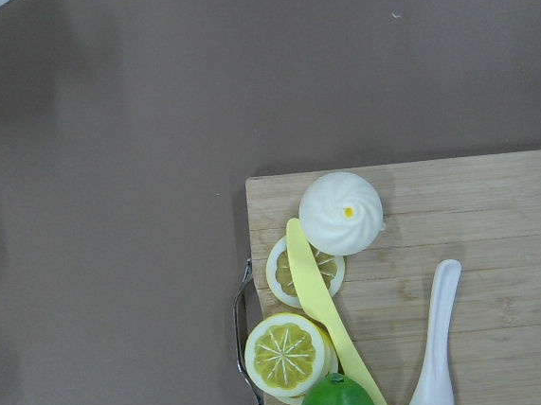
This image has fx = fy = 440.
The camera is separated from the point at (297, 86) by 35.4 cm.
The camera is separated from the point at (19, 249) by 34.9 cm.
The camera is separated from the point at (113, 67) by 35.6 cm.
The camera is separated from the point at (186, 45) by 35.6 cm.
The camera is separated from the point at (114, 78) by 35.5 cm.
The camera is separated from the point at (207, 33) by 35.7 cm.
